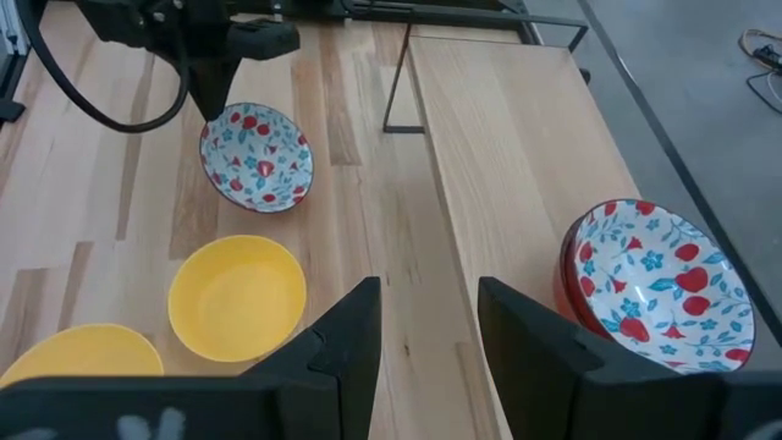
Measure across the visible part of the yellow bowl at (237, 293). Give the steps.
True span ≈ 11.8 cm
Opposite edges: (169, 298), (304, 298)
Span in pixels = 304 - 169 = 135 px
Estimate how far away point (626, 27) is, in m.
2.38
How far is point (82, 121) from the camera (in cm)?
46.4
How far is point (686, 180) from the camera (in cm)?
183.6
